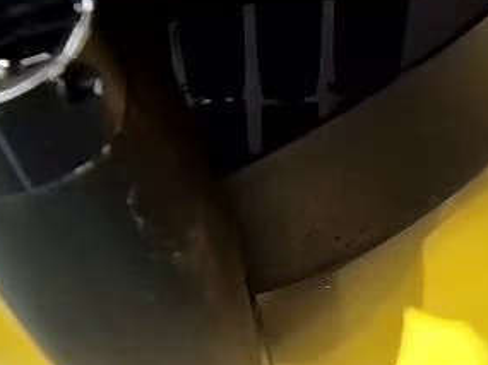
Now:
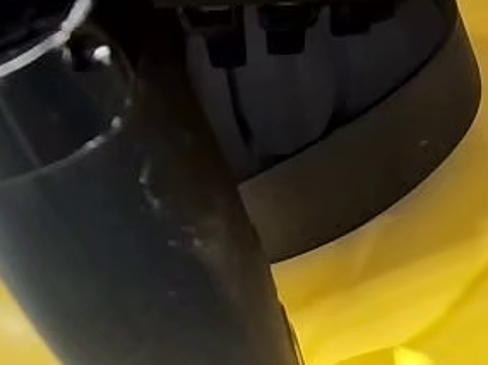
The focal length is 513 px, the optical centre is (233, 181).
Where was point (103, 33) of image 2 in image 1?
on the gripper
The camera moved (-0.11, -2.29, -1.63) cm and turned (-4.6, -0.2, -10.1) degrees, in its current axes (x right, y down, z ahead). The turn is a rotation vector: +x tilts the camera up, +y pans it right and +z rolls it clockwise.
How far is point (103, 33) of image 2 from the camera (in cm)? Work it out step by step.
Match in image 1: it moves with the camera, so can't triangulate
Estimated depth ≈ 5.4 cm
